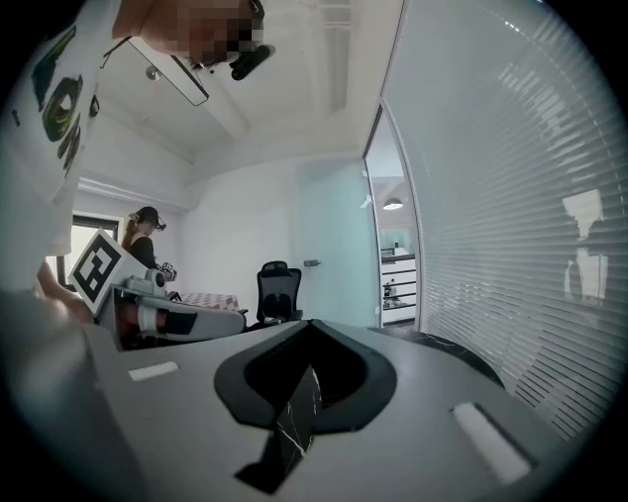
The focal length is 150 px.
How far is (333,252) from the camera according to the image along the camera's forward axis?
6.120 feet

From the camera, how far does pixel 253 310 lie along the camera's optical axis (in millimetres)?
1951

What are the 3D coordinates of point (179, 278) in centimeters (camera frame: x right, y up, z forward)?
(-236.0, -50.3, 208.9)

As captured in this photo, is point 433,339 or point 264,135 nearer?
point 433,339

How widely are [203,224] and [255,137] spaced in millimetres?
1709

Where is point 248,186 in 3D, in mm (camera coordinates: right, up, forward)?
(-987, 961, 2020)

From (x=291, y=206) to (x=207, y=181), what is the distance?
5.525ft

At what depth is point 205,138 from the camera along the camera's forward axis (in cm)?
199.8

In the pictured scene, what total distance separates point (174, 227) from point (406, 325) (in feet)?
13.707

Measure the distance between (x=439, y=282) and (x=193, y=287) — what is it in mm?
3077

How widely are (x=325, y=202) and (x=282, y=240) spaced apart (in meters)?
0.747

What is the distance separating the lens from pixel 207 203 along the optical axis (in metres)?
2.105

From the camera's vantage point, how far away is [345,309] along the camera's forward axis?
1836 millimetres

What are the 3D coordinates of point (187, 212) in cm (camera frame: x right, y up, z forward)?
(-225.9, 67.9, 215.1)

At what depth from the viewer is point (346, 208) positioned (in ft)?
6.134

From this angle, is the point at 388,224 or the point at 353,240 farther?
the point at 388,224

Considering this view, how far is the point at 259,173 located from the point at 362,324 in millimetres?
2588

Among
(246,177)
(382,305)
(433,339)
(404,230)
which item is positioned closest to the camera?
(433,339)

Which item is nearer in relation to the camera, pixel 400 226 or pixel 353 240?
pixel 353 240

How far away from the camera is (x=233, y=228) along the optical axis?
2024mm

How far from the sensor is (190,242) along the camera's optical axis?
2116 millimetres

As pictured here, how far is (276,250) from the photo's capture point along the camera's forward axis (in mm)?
1937

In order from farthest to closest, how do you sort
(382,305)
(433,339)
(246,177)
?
(246,177), (382,305), (433,339)
